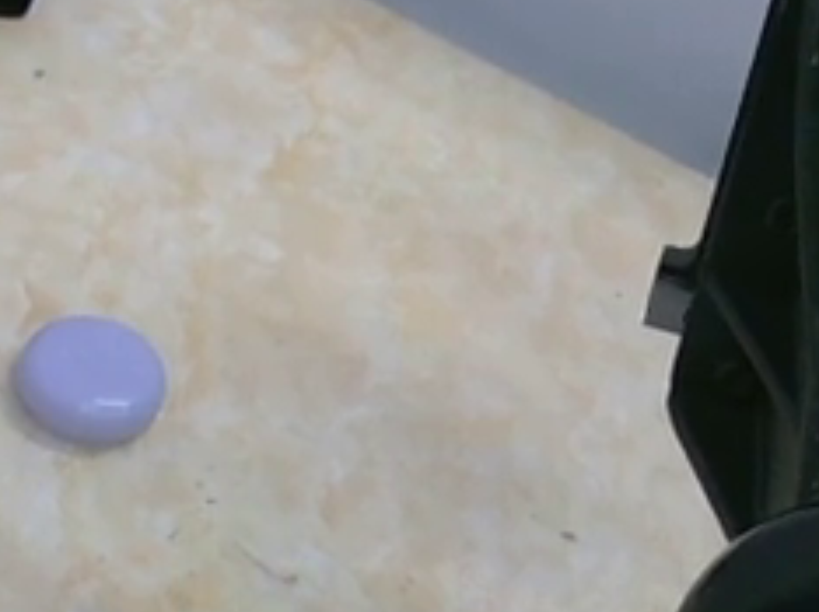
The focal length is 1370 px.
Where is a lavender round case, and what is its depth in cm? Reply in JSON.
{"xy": [89, 382], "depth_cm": 46.5}
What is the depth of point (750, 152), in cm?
21.1
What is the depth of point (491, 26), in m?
0.723
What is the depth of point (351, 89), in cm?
65.3
